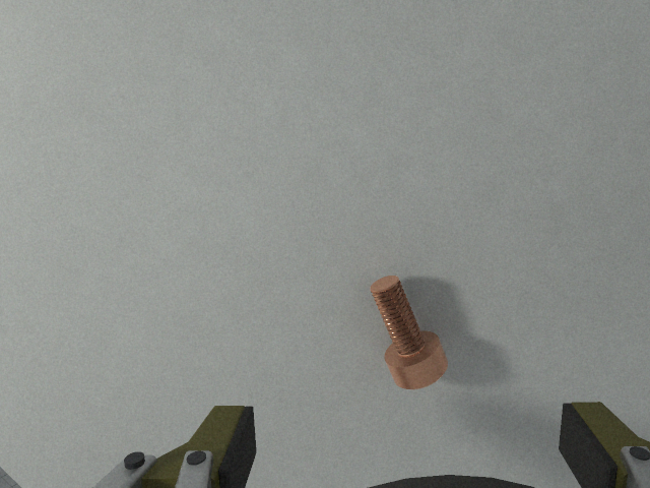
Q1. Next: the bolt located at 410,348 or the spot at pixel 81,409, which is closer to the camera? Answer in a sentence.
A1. The bolt located at 410,348 is closest.

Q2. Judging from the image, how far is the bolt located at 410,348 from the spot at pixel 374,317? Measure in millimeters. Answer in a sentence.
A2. It comes to 21 millimetres.

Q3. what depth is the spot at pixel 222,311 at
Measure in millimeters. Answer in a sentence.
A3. Its depth is about 196 millimetres.

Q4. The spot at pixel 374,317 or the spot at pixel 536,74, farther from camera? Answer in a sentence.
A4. That's the spot at pixel 374,317.

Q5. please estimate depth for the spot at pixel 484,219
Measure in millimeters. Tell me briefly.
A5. Depth: 184 millimetres.

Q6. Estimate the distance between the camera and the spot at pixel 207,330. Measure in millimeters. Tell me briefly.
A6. About 199 millimetres.

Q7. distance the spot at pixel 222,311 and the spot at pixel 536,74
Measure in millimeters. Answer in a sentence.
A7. They're about 147 millimetres apart.

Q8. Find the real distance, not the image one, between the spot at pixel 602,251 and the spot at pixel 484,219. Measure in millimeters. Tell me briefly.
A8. approx 51 millimetres

